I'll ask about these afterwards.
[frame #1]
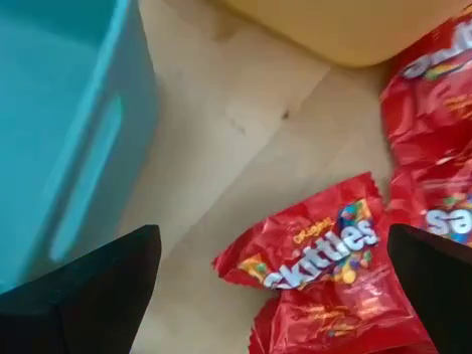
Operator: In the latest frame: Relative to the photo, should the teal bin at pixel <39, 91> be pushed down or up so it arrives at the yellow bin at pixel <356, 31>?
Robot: up
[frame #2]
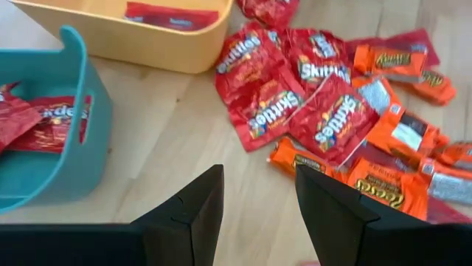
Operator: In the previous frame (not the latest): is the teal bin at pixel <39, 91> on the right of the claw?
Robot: No
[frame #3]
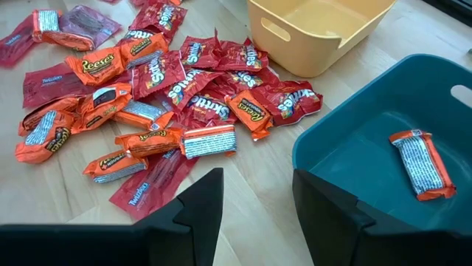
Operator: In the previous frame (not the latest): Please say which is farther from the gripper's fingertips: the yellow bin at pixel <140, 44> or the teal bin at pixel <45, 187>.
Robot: yellow bin
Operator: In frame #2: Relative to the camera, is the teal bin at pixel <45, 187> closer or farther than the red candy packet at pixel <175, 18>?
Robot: closer
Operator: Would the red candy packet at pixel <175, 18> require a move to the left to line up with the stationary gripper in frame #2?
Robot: No
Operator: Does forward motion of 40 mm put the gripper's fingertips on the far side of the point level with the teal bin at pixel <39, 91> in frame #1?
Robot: No
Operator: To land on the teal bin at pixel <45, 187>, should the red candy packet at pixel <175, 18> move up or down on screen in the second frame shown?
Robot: down
